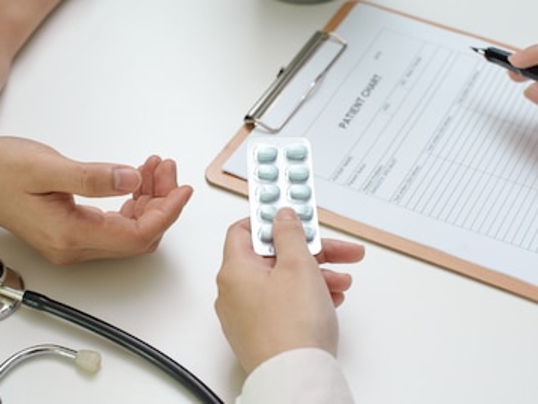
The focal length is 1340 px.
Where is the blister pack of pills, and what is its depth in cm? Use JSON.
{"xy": [281, 189], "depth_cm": 84.1}
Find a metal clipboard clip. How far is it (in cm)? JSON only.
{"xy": [288, 79], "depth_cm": 98.5}
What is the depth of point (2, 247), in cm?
87.3
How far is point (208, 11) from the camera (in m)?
1.050
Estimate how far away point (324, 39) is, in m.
1.021
